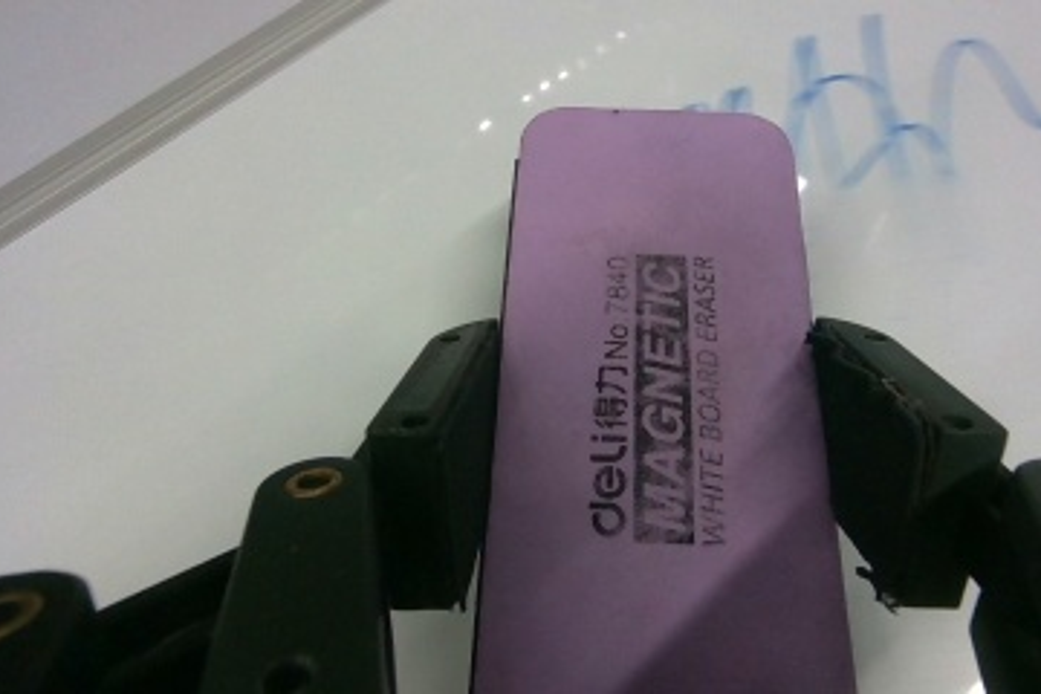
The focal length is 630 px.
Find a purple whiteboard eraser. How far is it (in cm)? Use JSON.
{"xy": [660, 573], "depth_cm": 7.7}
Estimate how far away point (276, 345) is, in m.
0.14
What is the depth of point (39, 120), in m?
0.19
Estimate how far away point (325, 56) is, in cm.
17.7
